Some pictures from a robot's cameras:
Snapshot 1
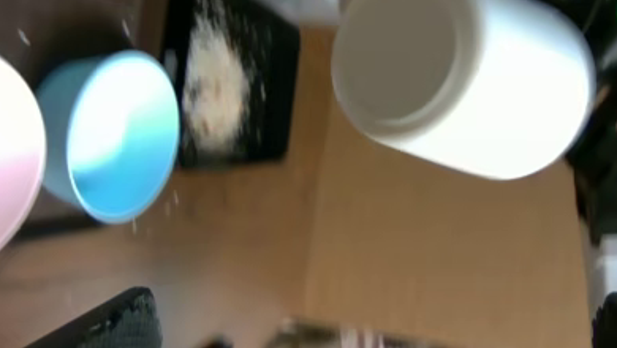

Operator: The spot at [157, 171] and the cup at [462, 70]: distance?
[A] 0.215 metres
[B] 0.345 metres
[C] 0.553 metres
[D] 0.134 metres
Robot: [B] 0.345 metres
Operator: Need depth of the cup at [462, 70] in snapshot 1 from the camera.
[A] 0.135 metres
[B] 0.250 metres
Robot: [A] 0.135 metres
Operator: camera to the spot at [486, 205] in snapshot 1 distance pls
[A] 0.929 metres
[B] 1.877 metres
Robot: [A] 0.929 metres
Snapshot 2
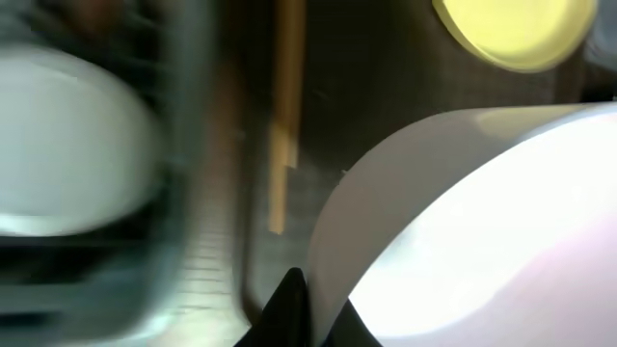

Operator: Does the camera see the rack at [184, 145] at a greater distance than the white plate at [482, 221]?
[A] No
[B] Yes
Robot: [B] Yes
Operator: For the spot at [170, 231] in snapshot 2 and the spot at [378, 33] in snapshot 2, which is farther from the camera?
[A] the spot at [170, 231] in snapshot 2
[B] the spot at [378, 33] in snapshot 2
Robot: [B] the spot at [378, 33] in snapshot 2
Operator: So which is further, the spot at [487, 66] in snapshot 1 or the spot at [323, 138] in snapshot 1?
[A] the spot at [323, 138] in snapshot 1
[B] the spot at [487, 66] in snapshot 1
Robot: [A] the spot at [323, 138] in snapshot 1
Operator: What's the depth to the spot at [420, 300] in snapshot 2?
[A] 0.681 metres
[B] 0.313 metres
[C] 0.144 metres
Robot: [C] 0.144 metres
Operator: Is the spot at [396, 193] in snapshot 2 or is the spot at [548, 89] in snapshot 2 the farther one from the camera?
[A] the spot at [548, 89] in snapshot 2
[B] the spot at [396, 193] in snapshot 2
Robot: [A] the spot at [548, 89] in snapshot 2
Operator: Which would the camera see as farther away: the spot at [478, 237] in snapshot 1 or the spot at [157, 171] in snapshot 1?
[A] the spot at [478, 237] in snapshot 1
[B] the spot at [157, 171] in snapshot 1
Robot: [A] the spot at [478, 237] in snapshot 1
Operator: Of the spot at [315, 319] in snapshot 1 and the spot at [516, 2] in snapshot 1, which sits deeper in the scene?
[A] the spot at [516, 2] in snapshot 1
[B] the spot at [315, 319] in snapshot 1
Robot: [B] the spot at [315, 319] in snapshot 1
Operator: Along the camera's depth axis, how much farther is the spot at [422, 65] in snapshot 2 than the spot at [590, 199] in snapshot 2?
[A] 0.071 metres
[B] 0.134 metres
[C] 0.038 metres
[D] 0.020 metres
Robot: [B] 0.134 metres
